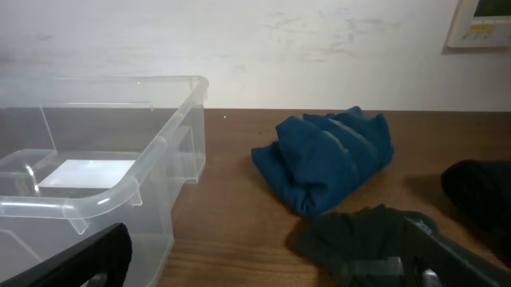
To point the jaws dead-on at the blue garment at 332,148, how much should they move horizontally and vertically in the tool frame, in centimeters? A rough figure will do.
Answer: Right 9 centimeters, down 6 centimeters
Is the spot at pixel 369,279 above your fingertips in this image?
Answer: No
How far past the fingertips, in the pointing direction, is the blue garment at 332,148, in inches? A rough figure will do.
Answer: 8 inches
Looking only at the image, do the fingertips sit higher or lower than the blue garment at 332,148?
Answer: Lower
